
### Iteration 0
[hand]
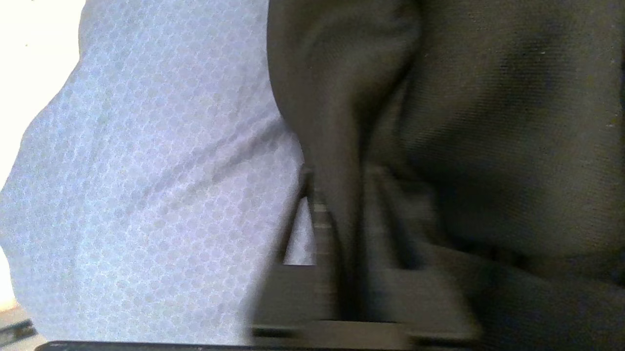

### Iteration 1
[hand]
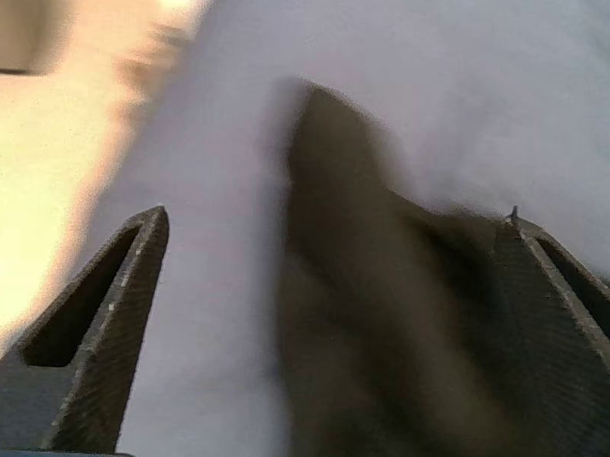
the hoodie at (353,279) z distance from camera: 36.3 centimeters
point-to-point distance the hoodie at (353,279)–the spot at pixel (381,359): 6.0 centimeters
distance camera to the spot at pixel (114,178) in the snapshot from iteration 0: 20.3 centimeters
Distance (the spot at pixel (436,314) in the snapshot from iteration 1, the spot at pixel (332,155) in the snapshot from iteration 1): 14.7 centimeters
